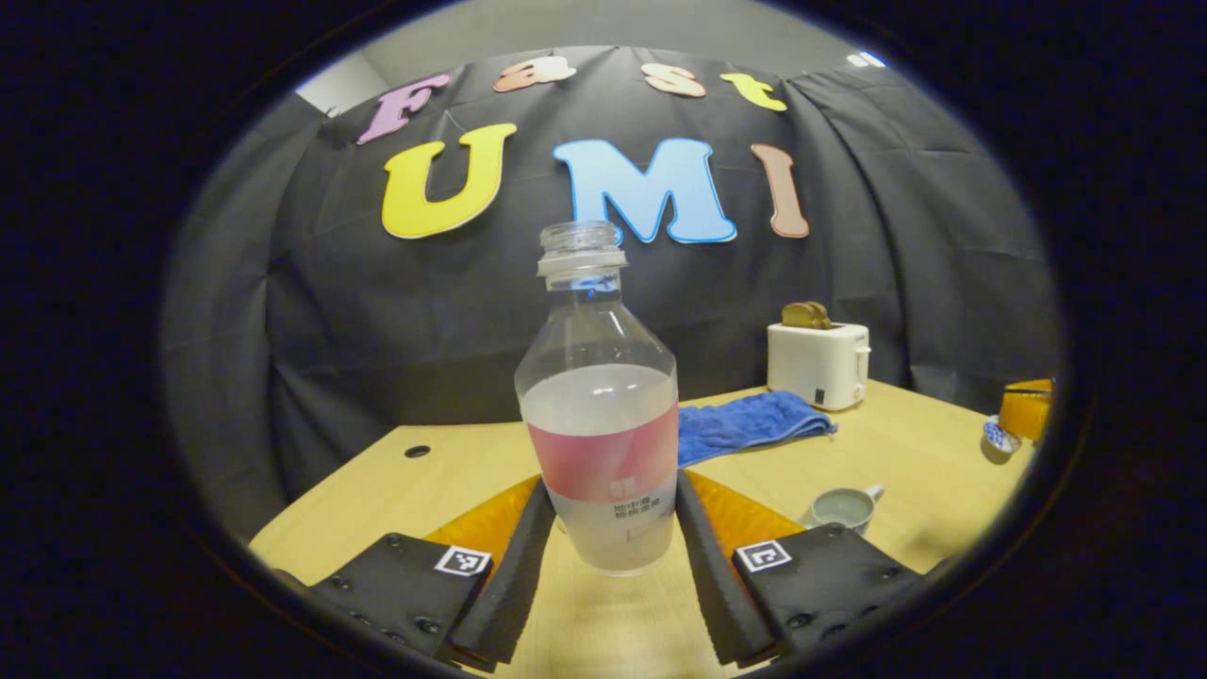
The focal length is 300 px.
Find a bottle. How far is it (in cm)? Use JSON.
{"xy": [597, 380], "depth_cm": 9.3}
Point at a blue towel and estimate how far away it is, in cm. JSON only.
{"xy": [765, 418], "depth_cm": 42.2}
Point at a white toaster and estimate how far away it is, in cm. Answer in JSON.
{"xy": [815, 356], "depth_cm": 47.2}
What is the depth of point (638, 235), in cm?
58.6
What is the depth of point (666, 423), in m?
0.103
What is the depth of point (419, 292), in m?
0.561
